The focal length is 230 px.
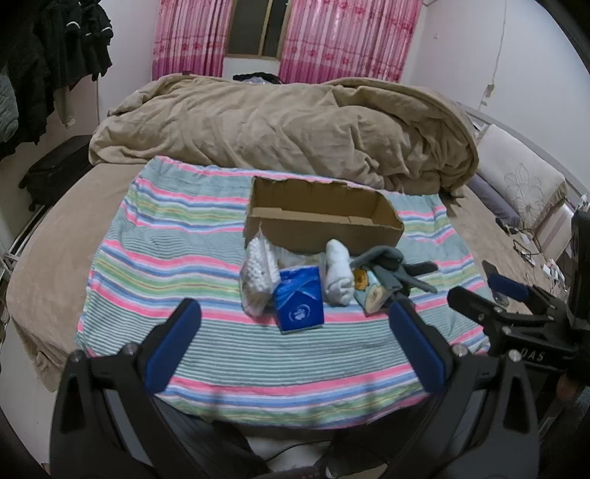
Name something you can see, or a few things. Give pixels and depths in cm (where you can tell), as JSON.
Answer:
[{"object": "striped cloth", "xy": [166, 258], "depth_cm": 30.9}, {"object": "rumpled tan duvet", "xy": [280, 122], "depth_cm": 53.0}, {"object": "pillow", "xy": [520, 181]}, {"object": "blue tissue pack", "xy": [299, 303], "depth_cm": 25.6}, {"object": "small yellow-printed box", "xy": [369, 291], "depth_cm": 29.0}]

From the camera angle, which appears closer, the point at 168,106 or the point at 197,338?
the point at 197,338

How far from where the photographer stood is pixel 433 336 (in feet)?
0.252

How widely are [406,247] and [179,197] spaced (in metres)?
0.470

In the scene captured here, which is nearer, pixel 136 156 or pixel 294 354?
pixel 294 354

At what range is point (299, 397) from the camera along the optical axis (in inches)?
8.57

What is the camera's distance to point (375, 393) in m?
0.240

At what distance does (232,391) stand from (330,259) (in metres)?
0.215

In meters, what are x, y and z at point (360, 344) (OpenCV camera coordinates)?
(0.089, 0.140, 0.268)

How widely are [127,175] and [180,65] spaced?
248.9cm

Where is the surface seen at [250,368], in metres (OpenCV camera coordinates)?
(-0.049, 0.147, 0.222)

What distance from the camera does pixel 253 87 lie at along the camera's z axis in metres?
0.682

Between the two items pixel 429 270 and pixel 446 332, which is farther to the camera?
pixel 446 332

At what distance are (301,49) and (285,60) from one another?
0.812 feet

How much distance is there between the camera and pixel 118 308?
0.229m

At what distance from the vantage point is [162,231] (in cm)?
33.6

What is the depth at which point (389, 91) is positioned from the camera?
1.611ft

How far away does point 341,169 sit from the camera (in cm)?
52.9
